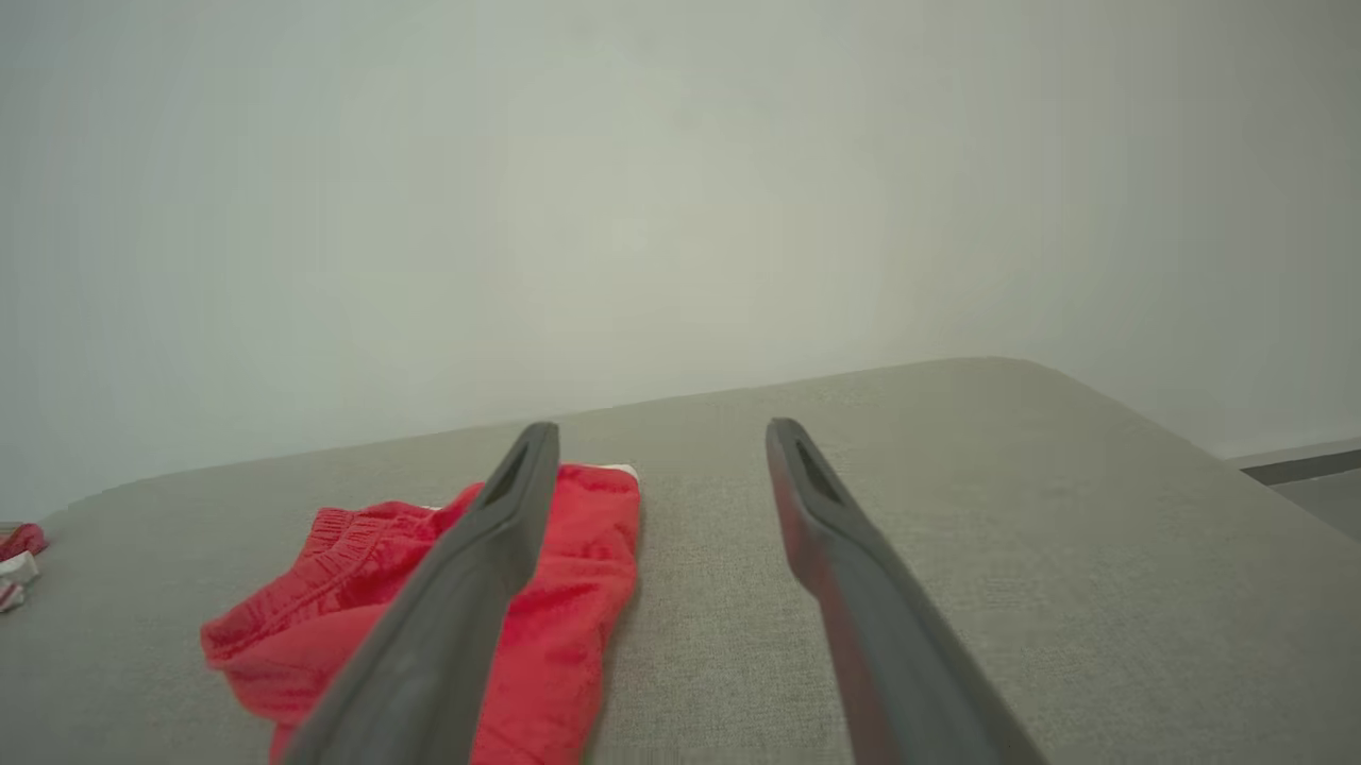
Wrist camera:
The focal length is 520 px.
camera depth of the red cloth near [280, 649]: 7.8 inches
